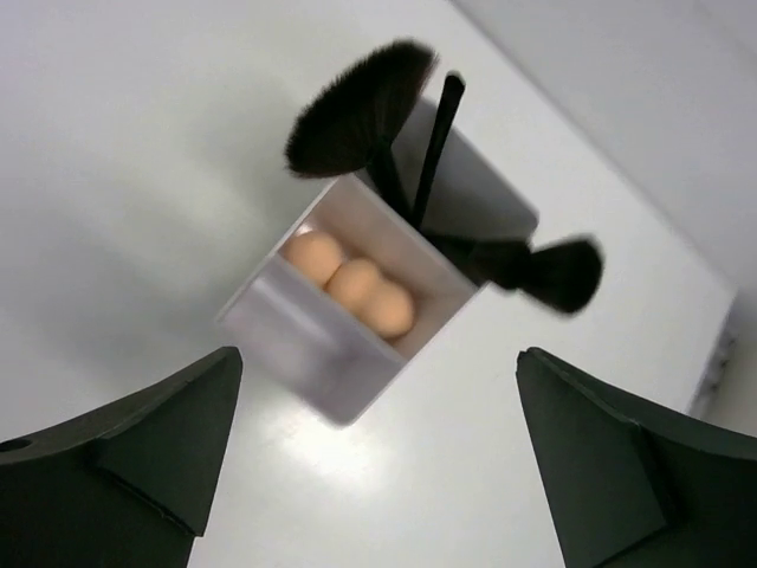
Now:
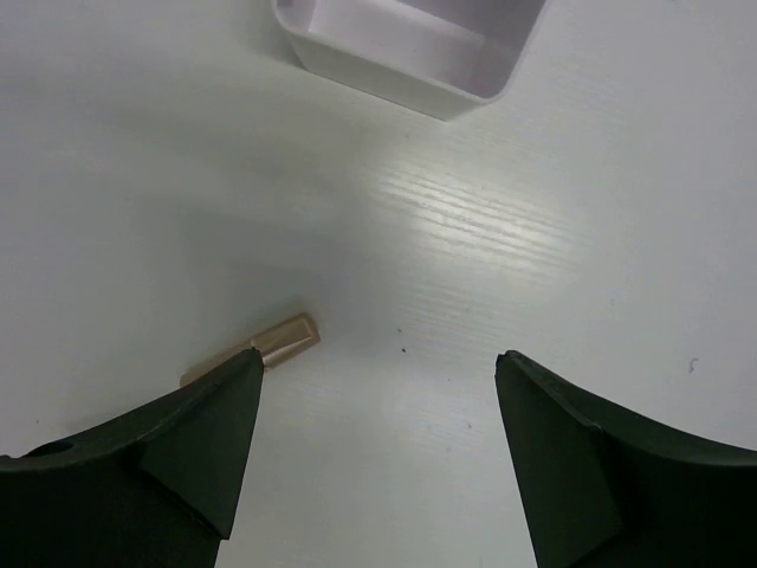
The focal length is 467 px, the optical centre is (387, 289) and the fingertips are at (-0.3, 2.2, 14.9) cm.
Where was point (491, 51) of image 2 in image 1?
[350, 380]
